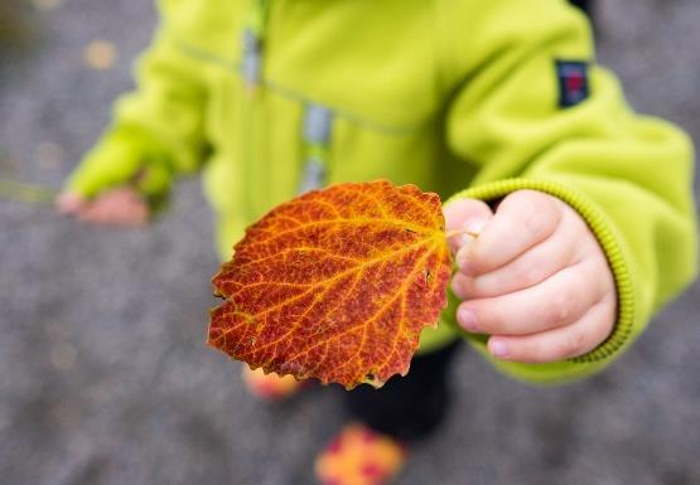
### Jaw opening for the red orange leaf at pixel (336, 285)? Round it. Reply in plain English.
Just about 6cm.

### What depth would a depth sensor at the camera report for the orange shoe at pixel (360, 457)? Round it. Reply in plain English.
71cm, roughly.

